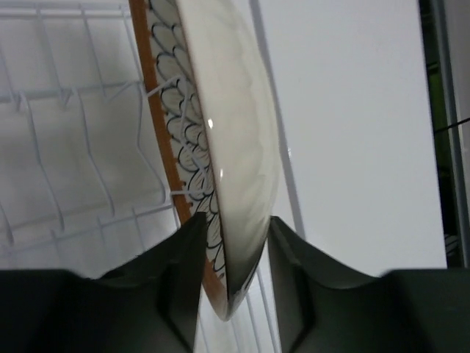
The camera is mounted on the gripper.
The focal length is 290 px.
**is the rack seen at (67, 86) left of your jaws?
A. Yes B. No**
A

**Is the gap between the gripper fingertips and the petal-patterned plate seen at (217, 135) at most 0.04 metres, measured in a straight line?
A. Yes B. No**
B

**does moving the petal-patterned plate seen at (217, 135) to the rack seen at (67, 86) mean bringing it closer to the camera or farther from the camera?
A. closer B. farther**
B

